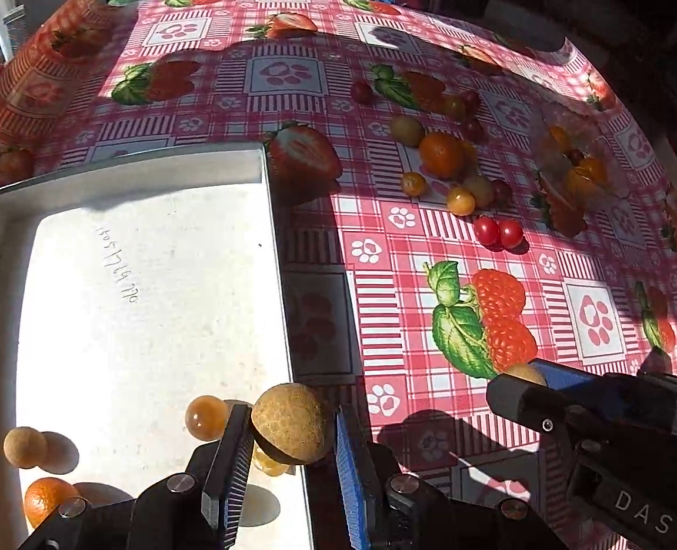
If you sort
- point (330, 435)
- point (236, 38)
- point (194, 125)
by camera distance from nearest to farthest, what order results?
point (330, 435)
point (194, 125)
point (236, 38)

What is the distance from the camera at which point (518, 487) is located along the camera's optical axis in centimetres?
18.4

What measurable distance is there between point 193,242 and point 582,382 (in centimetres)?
22.7

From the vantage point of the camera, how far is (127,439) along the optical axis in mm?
153

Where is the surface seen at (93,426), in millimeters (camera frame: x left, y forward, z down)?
(132, 151, 80)

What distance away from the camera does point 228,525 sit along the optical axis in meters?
0.064

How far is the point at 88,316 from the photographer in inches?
6.96

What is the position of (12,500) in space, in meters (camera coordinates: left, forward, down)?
(0.189, 0.115, 0.127)

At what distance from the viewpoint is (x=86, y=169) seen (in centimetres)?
18.9

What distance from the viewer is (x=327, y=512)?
16.1 cm

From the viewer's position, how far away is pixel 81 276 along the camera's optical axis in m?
0.186

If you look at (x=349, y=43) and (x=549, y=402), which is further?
(x=349, y=43)

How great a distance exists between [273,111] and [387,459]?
0.910 feet

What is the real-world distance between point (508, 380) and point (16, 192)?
1.042 ft

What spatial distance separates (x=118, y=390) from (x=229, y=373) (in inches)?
2.52

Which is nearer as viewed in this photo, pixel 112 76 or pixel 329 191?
pixel 329 191

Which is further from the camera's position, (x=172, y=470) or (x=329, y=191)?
(x=329, y=191)

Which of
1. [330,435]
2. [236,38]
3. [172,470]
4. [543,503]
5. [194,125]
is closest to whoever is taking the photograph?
[330,435]

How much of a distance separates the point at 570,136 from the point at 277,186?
1.096 feet

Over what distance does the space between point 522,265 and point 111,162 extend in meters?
0.299

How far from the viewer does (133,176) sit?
20.8 centimetres

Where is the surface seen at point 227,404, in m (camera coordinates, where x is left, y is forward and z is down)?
(0.057, 0.174, 0.067)

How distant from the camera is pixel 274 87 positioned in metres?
0.297
